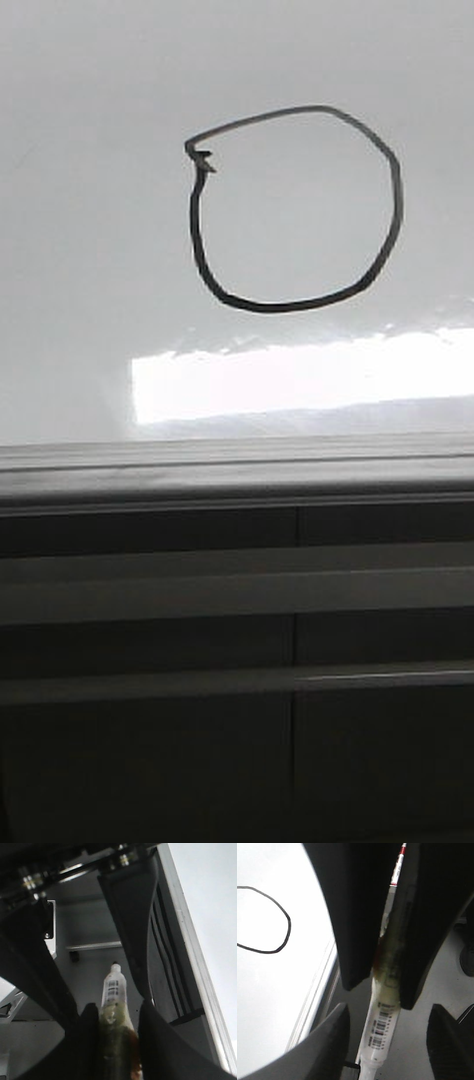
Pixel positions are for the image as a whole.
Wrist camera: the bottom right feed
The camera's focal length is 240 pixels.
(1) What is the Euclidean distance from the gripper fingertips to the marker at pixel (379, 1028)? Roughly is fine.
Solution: approx 0.01 m
